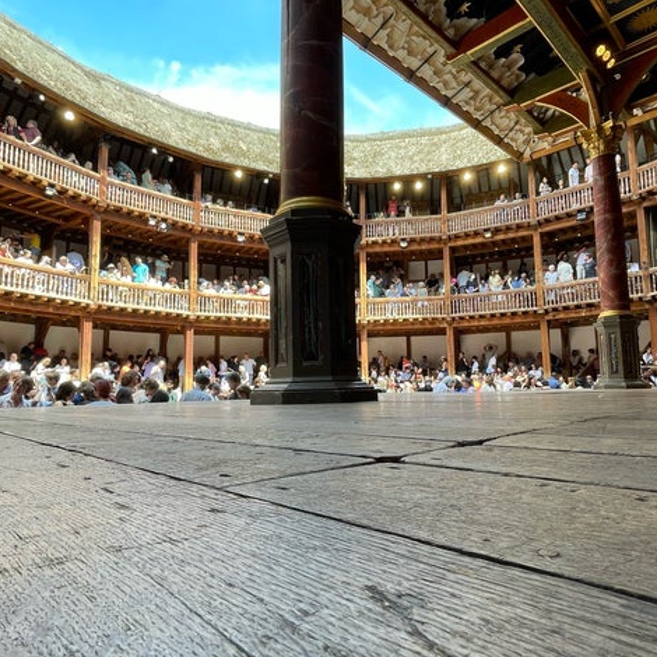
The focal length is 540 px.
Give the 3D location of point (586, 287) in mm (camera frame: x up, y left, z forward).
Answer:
(1092, -6861, 14025)

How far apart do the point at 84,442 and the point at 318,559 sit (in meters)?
1.12

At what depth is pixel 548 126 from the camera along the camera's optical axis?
9029 mm

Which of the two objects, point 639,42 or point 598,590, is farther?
point 639,42

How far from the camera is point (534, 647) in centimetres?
28

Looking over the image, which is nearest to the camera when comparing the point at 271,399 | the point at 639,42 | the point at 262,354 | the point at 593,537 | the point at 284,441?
the point at 593,537

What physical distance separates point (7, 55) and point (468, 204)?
1417cm

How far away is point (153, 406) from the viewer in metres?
4.08

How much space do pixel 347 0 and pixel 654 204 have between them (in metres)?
10.8

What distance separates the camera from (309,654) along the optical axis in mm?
287

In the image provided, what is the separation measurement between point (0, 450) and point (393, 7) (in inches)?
267

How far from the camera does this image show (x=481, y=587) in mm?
361

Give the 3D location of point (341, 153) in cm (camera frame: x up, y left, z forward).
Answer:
(114, -9, 350)

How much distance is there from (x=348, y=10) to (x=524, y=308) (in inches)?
426

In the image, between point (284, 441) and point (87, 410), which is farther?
point (87, 410)

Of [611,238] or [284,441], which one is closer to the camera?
[284,441]

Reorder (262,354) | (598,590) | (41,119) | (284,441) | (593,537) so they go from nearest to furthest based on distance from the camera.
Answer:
1. (598,590)
2. (593,537)
3. (284,441)
4. (41,119)
5. (262,354)

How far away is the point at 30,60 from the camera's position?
13.3 meters

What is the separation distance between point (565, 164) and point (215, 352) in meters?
12.9

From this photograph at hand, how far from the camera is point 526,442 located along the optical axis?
1.13 m

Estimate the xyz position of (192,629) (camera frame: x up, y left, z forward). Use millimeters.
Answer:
(-183, 83, 324)

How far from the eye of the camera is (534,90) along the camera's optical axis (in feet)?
25.9

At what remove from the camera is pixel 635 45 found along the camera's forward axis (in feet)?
22.9
